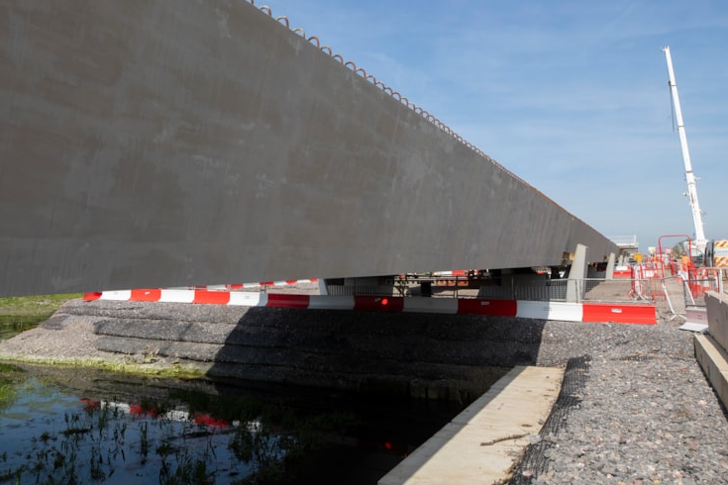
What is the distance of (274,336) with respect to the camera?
703 inches

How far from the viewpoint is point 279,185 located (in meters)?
5.37

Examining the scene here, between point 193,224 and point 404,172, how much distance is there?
420 cm

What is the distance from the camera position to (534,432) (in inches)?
348

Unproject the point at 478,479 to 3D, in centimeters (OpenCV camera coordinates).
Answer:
(127, 267, 702)

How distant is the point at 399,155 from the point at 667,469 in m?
4.53

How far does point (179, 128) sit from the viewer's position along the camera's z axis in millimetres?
4013

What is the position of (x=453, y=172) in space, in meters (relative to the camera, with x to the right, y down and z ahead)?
(1.42, -1.16, 9.68)

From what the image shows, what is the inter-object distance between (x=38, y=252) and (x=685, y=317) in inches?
679

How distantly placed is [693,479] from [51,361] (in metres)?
17.9

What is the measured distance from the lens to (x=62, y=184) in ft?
10.6

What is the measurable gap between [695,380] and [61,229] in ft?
34.8

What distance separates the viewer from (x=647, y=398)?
977 centimetres

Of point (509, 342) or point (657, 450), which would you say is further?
point (509, 342)

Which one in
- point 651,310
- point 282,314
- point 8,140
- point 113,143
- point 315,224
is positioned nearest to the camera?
point 8,140

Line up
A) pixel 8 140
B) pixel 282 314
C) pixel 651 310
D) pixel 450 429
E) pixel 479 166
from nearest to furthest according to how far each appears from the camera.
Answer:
pixel 8 140
pixel 450 429
pixel 479 166
pixel 651 310
pixel 282 314

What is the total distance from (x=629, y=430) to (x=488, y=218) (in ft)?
15.7

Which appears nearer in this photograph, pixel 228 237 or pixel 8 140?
pixel 8 140

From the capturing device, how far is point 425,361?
1576 cm

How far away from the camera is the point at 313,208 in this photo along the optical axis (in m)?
5.95

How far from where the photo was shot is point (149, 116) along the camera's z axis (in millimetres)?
3750

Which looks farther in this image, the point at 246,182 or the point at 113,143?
the point at 246,182

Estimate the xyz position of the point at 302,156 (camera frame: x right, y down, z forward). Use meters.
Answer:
(-0.61, -0.85, 5.65)
